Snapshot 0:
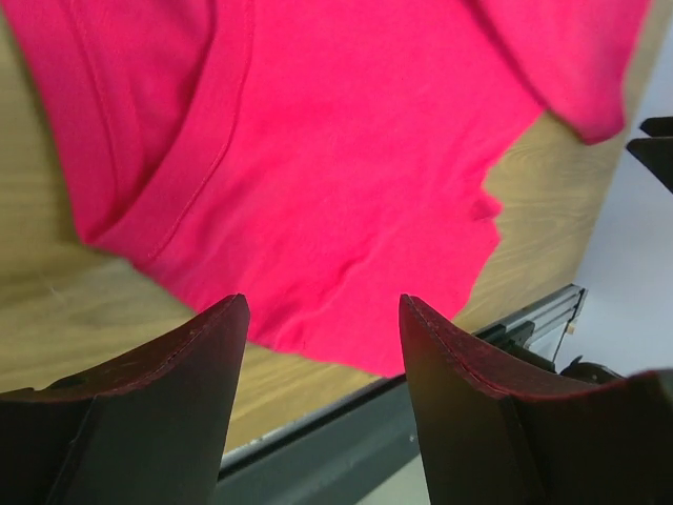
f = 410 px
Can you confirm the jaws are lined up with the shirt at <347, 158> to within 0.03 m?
yes
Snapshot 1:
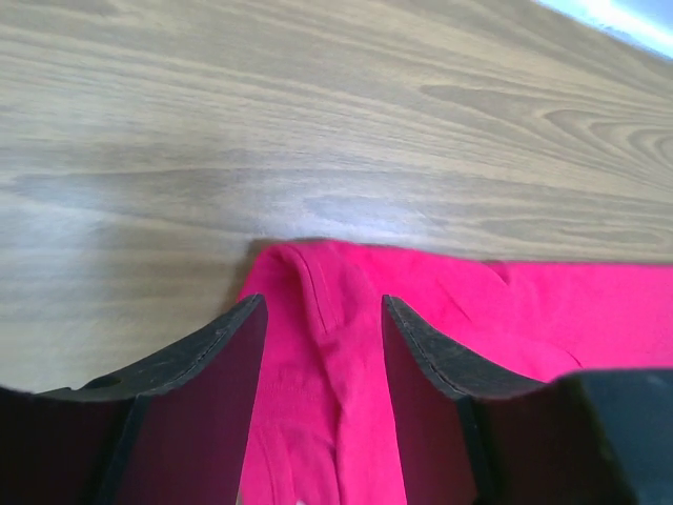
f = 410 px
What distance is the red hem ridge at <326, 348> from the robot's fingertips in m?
0.057 m
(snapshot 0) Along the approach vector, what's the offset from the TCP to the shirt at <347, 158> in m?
0.102 m
